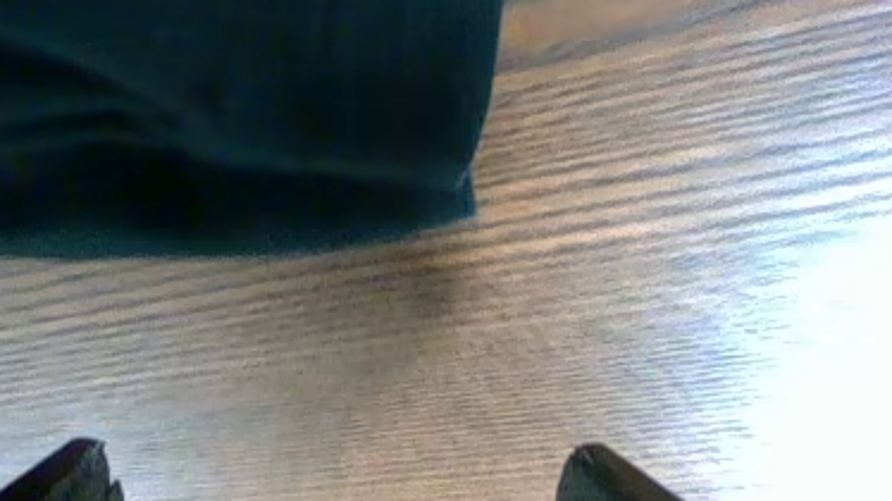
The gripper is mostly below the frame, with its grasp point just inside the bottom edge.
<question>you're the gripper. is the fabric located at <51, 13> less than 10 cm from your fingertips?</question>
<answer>yes</answer>
